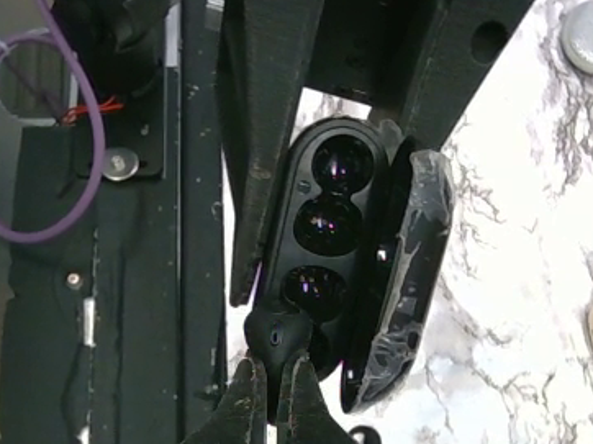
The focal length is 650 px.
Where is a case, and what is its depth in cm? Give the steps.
Location: (328, 215)
Endpoints: (269, 242), (434, 283)
Apparent size = √((434 − 269)² + (283 − 242)²) = 170 px
Actual size ≈ 4.1 cm
Depth = focal length × actual size / apparent size = 650 × 4.1 / 170 = 15.7 cm
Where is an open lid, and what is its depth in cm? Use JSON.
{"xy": [402, 279], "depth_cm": 14.4}
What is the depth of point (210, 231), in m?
0.50
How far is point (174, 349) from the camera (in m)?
0.47
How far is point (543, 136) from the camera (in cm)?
56.2
